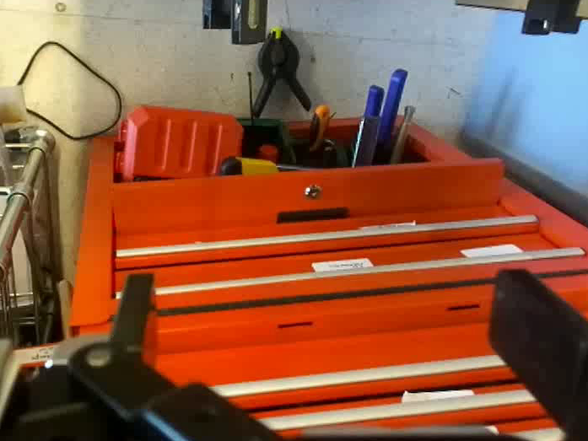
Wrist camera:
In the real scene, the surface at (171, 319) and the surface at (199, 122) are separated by 0.50 m, point to point.
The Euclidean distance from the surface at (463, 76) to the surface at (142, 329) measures 1.28 m.
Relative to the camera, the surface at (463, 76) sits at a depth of 1.31 m.
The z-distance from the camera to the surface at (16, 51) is 1.04 m.
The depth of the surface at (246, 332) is 0.61 m.
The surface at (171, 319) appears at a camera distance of 0.61 m.
